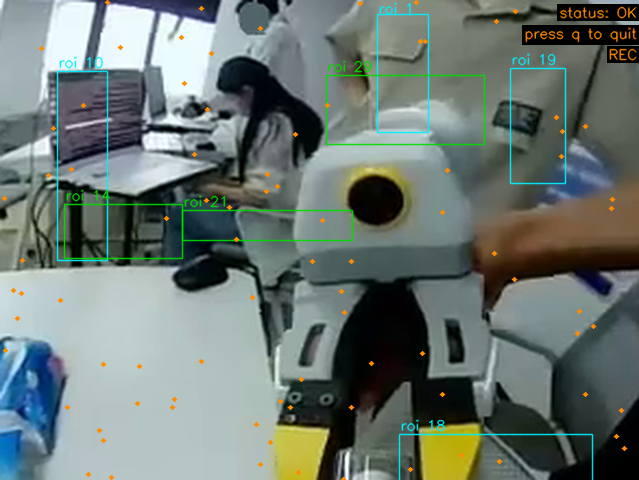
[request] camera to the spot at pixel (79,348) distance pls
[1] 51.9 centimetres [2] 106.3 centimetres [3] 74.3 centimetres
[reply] 1
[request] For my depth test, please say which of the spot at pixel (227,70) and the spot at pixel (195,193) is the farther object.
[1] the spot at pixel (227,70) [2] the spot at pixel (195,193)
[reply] 2
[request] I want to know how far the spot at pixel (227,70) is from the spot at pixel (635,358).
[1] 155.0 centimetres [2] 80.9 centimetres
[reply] 1
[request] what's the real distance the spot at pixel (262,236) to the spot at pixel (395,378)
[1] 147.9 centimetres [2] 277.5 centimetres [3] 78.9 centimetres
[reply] 1
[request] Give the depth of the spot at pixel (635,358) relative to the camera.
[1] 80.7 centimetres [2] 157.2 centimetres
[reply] 1
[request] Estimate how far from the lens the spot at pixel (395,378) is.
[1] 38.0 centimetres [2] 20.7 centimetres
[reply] 2
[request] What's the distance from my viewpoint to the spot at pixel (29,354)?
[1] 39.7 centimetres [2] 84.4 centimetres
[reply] 1
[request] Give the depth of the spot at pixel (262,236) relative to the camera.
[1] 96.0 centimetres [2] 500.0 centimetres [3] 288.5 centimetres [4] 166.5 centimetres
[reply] 4
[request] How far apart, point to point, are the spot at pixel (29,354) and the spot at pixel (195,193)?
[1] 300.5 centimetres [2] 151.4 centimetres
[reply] 2
